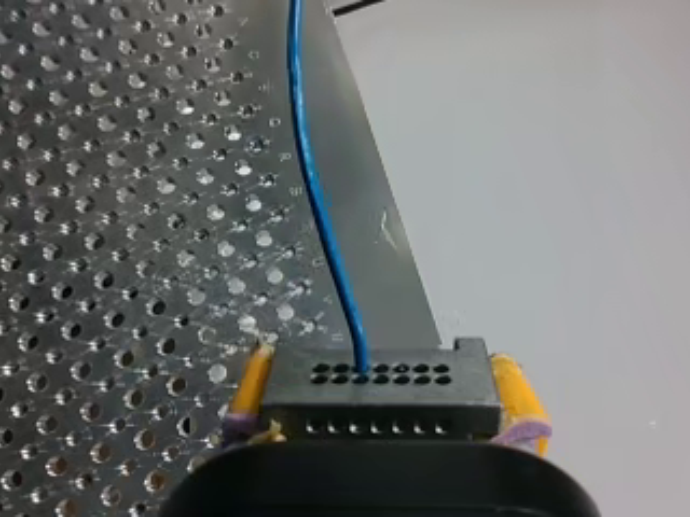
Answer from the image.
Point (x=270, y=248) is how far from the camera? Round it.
34 cm

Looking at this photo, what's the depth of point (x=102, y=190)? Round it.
34 cm

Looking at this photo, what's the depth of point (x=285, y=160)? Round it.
35 cm

